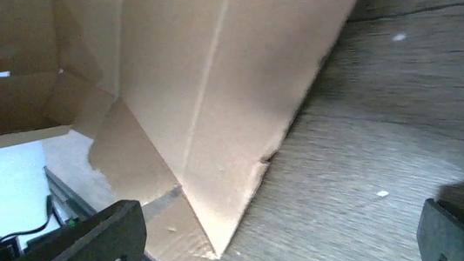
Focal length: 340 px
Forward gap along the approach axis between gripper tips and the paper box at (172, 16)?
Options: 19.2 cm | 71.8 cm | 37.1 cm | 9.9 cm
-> 9.9 cm
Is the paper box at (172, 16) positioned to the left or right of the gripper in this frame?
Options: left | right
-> left
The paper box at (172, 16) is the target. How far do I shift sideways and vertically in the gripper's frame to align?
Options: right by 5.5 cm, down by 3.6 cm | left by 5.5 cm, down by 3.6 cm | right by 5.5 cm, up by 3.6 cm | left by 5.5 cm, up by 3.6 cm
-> left by 5.5 cm, up by 3.6 cm
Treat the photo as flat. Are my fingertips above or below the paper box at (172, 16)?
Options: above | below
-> below
